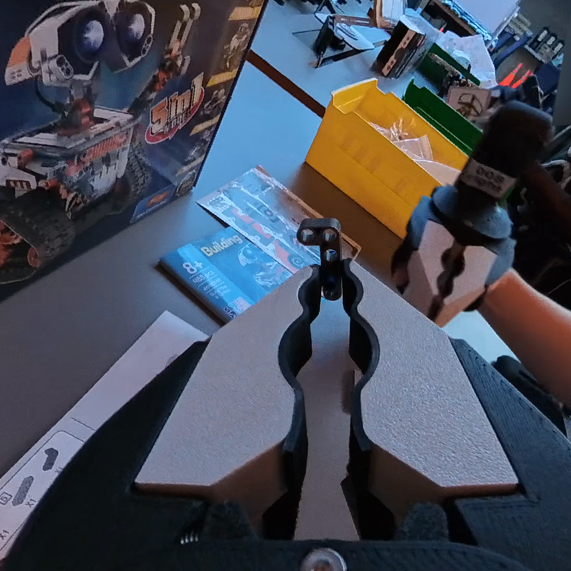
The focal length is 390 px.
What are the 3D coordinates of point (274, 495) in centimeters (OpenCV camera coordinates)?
(-0.1, 4.0, 7.2)

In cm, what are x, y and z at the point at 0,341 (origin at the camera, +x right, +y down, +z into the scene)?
(-16.5, 3.5, 25.5)

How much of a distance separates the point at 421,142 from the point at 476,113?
2.856 feet

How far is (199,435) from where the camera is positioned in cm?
7.4

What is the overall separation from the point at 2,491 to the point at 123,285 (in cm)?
15.0

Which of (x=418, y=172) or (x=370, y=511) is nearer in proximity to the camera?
(x=370, y=511)

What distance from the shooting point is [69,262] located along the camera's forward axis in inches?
12.16

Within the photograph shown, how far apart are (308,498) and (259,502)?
22.6cm

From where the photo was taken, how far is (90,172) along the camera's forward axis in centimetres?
25.2

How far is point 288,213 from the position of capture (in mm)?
472

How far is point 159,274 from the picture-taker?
13.26 inches

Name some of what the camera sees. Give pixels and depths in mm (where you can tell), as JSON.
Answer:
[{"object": "grey table", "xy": [81, 320], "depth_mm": 284}, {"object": "yellow bin", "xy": [378, 159], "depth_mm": 517}, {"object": "large dark kit box", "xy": [71, 64], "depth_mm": 191}, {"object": "green bin", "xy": [433, 109]}]

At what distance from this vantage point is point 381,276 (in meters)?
0.48

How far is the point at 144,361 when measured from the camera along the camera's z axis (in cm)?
28.2

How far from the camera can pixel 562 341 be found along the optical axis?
0.38 meters
